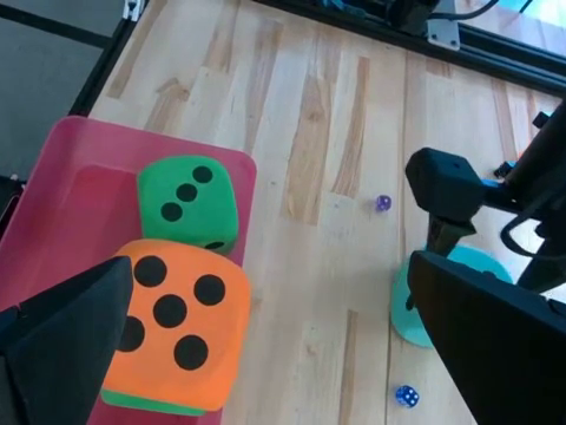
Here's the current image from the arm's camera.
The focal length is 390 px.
1. If a vertical line swept across the image from right to left, which would it hit last: the tiny blue die at column 406, row 394 or the green die at column 186, row 193?
the green die
2. Suppose the orange die at column 176, row 359 is to be moved into the tiny blue die at column 406, row 394's column of the photo. Is the needed shift toward the left?
no
3. Which wording, closer to or farther from, turns 'the orange die at column 176, row 359 is ___ the lens than the green die at column 186, row 193' into an incorrect statement?
farther from
4. Gust hitting the green die at column 186, row 193 on its centre-facing side: would it move left or right in the photo?
left
5. If the image is revealed gradually from the bottom up, which of the orange die at column 176, row 359 or the green die at column 186, row 193 appears first?
the orange die
